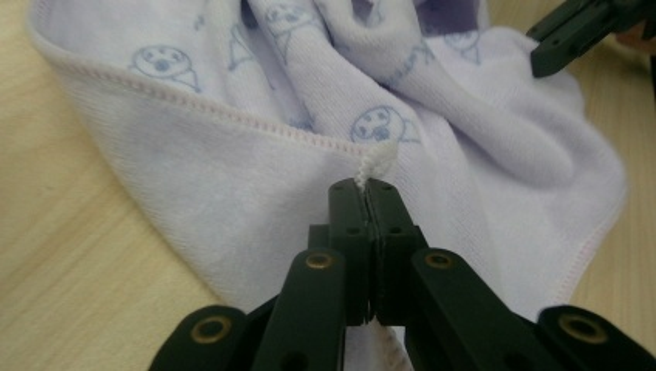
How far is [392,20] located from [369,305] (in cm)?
13.1

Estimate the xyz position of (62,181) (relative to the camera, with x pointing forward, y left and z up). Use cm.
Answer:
(10.6, 8.5, 0.1)

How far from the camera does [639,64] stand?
0.281 m

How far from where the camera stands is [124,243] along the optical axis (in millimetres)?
103

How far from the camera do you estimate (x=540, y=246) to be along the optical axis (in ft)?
0.443

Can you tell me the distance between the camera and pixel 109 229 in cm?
10.4

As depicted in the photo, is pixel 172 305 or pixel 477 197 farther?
pixel 477 197

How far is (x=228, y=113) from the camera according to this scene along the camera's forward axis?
10.6 centimetres

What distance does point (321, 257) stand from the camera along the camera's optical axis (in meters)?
0.071

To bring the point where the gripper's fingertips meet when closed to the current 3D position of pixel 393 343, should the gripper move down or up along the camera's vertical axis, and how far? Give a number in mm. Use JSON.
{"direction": "down", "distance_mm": 34}

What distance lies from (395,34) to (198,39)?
85mm

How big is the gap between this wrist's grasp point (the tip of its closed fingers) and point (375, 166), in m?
0.016

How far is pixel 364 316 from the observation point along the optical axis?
7.6 centimetres

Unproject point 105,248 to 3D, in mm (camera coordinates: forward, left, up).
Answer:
(101, 67, -19)

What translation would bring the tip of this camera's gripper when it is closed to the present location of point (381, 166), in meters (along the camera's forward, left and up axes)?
(0.006, -0.009, 0.014)

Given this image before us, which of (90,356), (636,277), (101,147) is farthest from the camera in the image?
(636,277)

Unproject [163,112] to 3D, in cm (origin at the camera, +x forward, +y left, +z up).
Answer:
(10.0, 5.0, 2.2)

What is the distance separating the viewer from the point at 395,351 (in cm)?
8.8

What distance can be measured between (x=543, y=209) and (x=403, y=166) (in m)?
0.074

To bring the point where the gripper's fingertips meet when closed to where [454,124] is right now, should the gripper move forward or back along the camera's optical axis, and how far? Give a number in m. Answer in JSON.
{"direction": "forward", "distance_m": 0.042}

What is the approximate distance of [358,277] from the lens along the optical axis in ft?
0.248

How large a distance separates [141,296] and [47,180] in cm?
4.9

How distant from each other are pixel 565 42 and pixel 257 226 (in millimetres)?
194

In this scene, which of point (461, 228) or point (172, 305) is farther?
point (461, 228)

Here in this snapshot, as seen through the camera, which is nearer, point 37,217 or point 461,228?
point 37,217

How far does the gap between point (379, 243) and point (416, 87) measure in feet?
0.316

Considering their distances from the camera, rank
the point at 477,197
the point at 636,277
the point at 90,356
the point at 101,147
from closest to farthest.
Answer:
the point at 90,356, the point at 101,147, the point at 477,197, the point at 636,277
